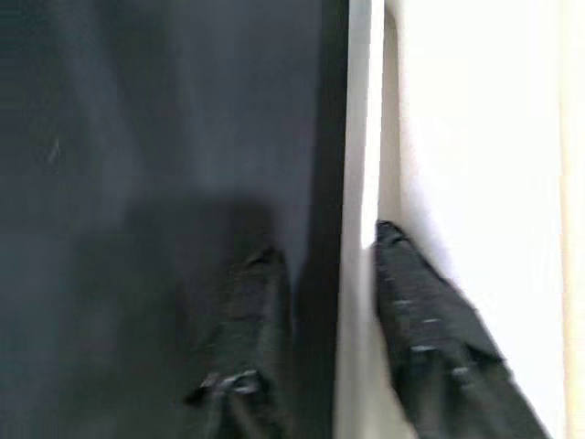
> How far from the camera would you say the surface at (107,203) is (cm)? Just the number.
12.3
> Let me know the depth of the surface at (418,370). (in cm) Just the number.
6.2
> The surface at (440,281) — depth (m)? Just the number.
0.074
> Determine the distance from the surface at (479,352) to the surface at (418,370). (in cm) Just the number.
1.1
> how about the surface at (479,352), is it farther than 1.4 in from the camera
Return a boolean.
True
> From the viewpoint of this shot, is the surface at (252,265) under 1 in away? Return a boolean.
False
